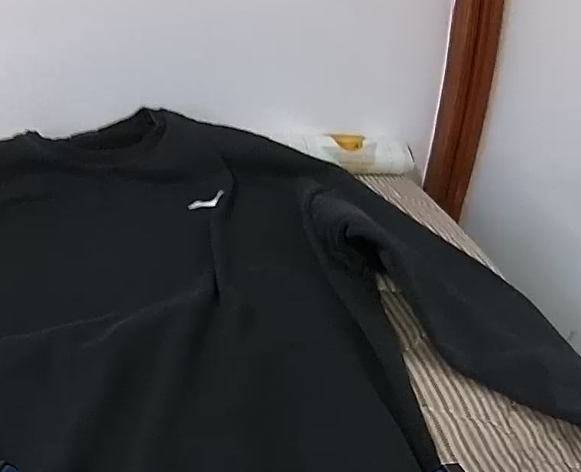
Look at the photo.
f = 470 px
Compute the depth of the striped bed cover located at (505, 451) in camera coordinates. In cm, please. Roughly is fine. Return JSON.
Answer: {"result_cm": 28}
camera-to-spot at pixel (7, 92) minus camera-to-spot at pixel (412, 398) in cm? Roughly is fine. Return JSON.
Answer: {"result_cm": 20}
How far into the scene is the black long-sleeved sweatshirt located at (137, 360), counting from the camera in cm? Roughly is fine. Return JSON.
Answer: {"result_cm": 28}
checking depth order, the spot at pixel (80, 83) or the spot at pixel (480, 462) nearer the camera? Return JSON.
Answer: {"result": "spot at pixel (480, 462)"}
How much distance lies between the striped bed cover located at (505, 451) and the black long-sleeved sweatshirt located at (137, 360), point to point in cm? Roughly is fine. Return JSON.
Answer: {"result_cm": 26}
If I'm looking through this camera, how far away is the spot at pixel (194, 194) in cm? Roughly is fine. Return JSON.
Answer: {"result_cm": 51}
